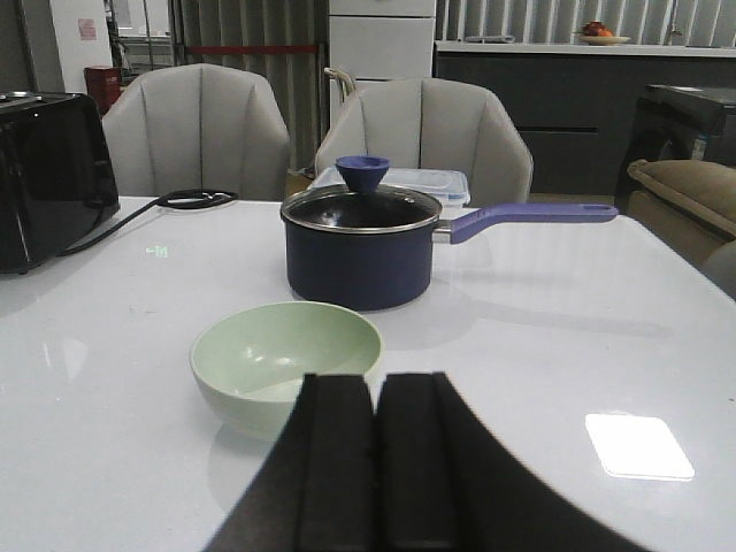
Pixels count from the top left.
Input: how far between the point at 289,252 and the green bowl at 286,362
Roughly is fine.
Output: They're about 154 millimetres apart.
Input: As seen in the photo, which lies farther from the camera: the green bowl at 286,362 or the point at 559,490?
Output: Looks like the green bowl at 286,362.
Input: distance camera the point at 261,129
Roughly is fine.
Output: It's about 1396 millimetres away.
